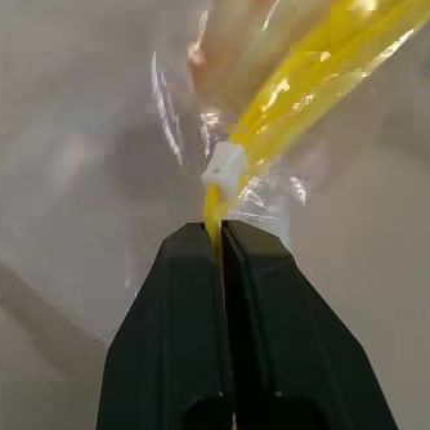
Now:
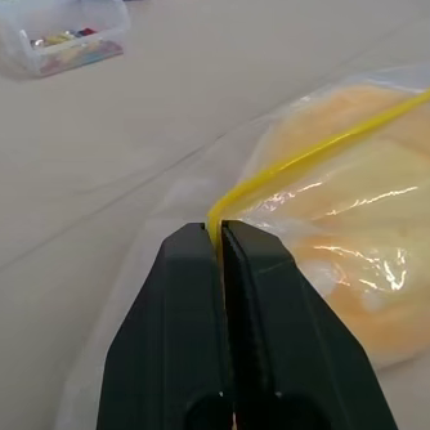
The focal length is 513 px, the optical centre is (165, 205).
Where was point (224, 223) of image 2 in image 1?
on the gripper
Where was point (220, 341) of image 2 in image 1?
on the gripper
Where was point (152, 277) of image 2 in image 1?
on the gripper
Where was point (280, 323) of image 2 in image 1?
on the gripper
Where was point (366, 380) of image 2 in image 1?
on the gripper
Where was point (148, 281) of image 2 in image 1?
on the gripper
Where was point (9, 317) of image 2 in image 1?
out of view
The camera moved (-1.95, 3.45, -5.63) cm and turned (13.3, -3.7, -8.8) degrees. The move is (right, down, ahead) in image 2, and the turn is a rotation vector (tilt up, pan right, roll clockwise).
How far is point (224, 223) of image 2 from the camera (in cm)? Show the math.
Same point in image 1: it moves with the camera, so can't triangulate
Depth ≈ 9.5 cm
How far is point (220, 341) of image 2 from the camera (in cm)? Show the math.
Same point in image 1: it moves with the camera, so can't triangulate
Depth ≈ 6.5 cm
